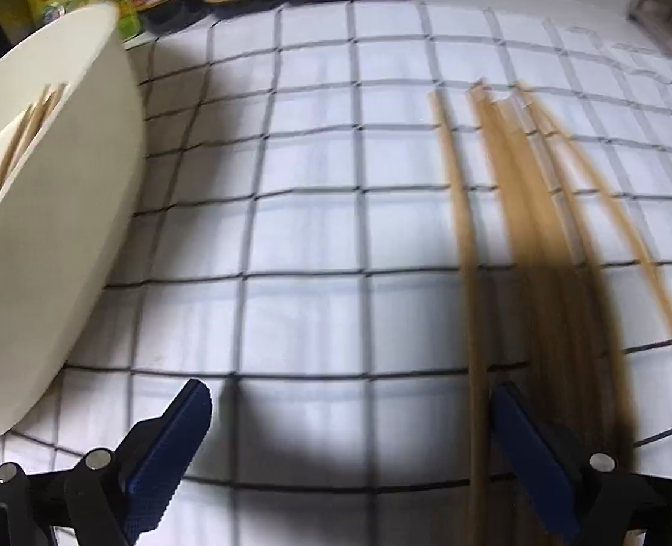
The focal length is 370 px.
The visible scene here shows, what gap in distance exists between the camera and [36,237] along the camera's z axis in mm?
88

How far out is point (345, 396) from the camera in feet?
0.392

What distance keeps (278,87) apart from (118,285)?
138 millimetres

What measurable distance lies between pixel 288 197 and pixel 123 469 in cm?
12.2

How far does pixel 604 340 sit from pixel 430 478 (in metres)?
0.086

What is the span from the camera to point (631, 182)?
14.6cm

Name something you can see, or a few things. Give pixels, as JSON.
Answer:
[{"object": "white oval holder", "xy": [20, 270]}]

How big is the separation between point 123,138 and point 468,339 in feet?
0.525

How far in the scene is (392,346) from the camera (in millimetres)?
125

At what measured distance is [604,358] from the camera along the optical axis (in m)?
0.112

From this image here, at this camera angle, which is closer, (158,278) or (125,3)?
(158,278)

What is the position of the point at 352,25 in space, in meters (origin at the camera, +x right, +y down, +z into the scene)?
(0.009, -0.156, 0.195)

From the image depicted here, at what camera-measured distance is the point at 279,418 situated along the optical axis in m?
0.118

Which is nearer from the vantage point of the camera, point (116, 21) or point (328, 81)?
point (116, 21)

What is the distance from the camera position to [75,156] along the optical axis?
0.318 feet

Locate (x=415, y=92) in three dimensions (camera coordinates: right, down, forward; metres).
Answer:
(0.042, -0.098, 0.180)

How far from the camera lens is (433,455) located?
108 mm

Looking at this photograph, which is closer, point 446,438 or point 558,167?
point 446,438
